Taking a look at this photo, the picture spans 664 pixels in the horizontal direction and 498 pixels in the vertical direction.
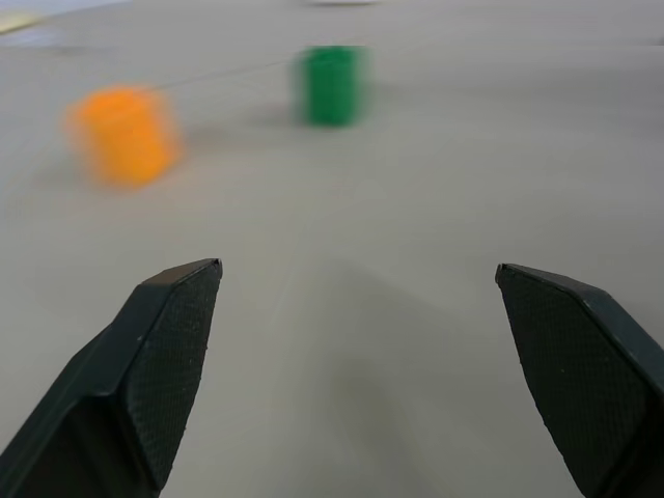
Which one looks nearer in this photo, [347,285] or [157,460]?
[157,460]

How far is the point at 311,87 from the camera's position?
25.1cm

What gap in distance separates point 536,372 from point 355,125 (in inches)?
7.69

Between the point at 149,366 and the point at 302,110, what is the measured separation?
0.23 meters

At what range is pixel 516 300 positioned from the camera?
3.65 inches

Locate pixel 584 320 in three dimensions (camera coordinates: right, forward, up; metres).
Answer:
(0.043, 0.068, -0.012)

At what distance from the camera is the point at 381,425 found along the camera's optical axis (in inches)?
4.07

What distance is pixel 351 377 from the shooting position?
117mm

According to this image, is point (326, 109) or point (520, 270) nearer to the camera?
point (520, 270)

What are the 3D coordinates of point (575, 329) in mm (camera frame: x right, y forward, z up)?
(43, 71, -14)

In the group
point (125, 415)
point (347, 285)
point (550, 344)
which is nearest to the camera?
point (125, 415)

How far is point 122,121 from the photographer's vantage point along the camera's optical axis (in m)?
0.20

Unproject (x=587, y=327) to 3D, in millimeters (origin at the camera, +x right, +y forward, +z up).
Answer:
(43, 68, -13)

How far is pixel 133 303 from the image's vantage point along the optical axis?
0.228 feet

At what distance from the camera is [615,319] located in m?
0.07

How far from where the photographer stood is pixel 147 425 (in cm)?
6.2

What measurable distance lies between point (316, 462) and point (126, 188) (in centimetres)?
17.8

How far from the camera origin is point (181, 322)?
0.07m

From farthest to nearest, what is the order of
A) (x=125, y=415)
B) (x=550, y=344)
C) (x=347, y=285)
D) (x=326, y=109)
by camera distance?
(x=326, y=109) > (x=347, y=285) > (x=550, y=344) > (x=125, y=415)

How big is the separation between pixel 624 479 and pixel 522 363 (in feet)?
0.10

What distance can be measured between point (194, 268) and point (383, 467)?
6.2cm

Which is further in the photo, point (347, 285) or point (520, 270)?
point (347, 285)

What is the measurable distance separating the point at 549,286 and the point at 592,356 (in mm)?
16
